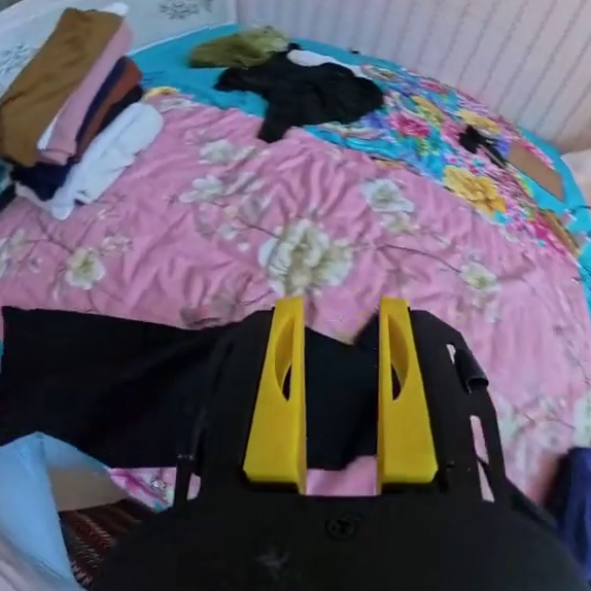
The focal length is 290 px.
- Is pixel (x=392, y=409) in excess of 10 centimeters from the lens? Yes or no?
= no
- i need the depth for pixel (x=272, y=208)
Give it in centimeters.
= 52
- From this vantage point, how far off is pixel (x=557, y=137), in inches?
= 38
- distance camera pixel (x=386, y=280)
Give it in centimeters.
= 46
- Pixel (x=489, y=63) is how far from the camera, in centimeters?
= 90
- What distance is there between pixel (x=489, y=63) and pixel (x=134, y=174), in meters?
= 1.54
